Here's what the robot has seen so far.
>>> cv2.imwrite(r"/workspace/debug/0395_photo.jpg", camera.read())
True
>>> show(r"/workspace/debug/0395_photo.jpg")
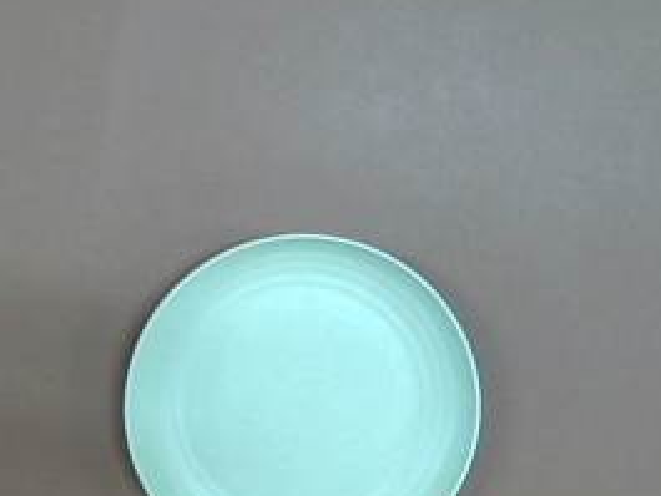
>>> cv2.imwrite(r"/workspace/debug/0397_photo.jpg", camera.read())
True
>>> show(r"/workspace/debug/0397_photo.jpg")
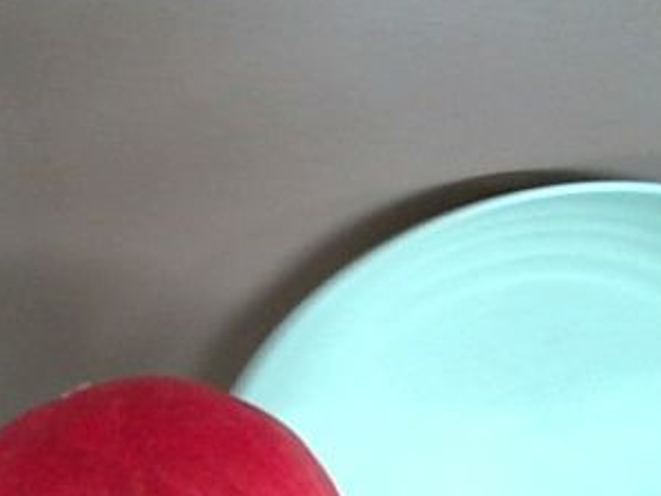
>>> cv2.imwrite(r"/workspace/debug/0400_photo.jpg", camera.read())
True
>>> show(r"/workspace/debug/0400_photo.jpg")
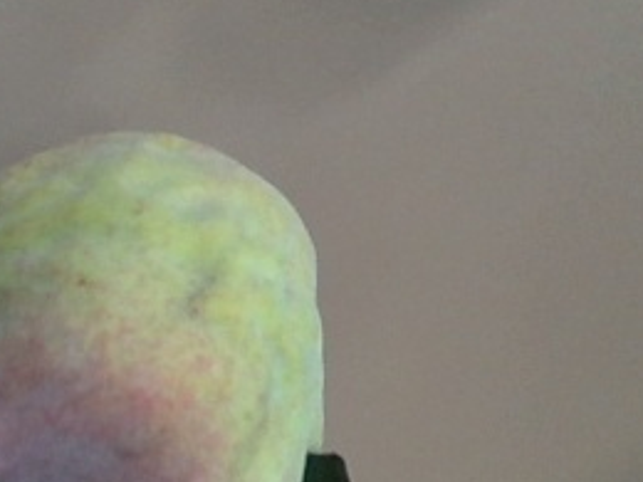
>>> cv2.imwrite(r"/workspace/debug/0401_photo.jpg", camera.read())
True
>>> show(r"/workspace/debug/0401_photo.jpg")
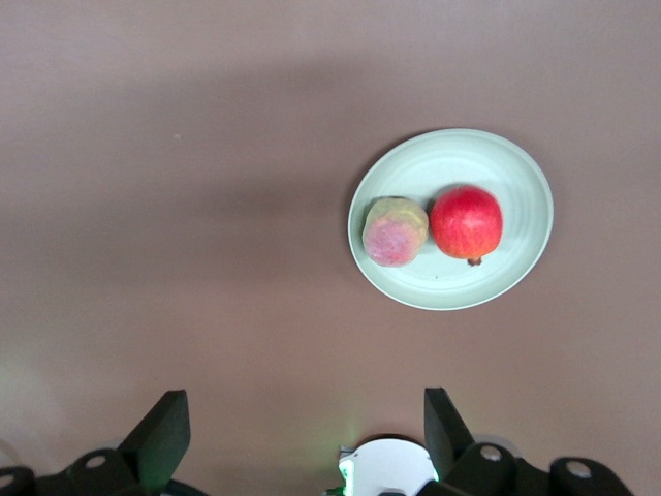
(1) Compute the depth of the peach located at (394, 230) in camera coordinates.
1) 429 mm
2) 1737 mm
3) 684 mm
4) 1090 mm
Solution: 1
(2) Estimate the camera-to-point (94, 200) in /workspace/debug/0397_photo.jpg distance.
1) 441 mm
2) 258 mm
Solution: 2
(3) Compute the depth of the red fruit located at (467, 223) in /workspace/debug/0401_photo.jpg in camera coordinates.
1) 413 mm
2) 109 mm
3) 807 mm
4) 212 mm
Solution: 1
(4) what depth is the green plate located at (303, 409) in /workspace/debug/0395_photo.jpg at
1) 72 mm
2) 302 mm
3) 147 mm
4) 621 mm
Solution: 4
